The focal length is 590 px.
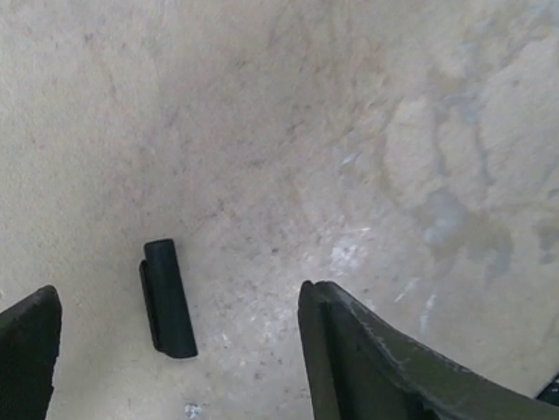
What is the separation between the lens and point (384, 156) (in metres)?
0.236

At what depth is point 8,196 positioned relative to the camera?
19.2 centimetres

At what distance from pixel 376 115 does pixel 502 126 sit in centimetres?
5.7

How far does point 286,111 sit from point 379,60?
0.144 feet

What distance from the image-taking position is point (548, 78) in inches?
10.20

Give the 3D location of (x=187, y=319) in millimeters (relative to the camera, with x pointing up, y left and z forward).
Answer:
(-39, 33, 210)

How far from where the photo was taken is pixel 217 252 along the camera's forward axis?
0.215m

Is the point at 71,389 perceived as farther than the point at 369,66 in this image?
No

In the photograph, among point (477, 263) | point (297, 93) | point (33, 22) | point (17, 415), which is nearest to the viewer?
point (17, 415)

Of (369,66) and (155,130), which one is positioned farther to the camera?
(369,66)

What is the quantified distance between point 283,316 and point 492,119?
0.119 meters

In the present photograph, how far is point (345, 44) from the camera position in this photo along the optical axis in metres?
0.230

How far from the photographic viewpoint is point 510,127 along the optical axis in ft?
0.831

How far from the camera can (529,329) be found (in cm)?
25.7

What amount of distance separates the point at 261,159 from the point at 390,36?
0.239 feet

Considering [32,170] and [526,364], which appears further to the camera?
[526,364]

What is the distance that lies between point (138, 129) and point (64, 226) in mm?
43

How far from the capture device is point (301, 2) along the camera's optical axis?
0.225 metres

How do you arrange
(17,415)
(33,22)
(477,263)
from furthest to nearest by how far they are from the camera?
(477,263), (33,22), (17,415)

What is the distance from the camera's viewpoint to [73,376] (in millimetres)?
199

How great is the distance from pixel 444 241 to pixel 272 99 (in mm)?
91

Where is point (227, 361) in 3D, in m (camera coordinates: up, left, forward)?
(-0.056, 0.020, 0.217)

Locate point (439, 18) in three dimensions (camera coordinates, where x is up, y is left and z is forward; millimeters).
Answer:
(78, -64, 243)
